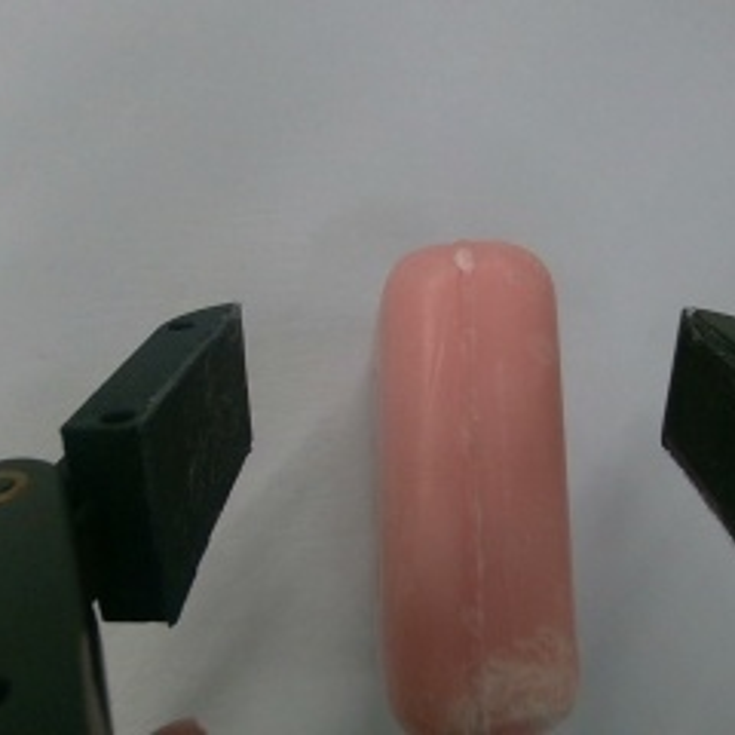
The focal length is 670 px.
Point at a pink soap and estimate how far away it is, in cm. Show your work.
Location: (476, 589)
Edges: (380, 494), (564, 483)
Apparent size = sqrt((564 - 380)^2 + (494 - 483)^2) = 184 px
Real size: about 2.9 cm
Depth = focal length * real size / apparent size = 670 * 2.9 / 184 = 10.6 cm
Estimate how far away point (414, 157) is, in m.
0.168
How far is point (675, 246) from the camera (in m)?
0.170
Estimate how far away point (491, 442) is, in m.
0.101
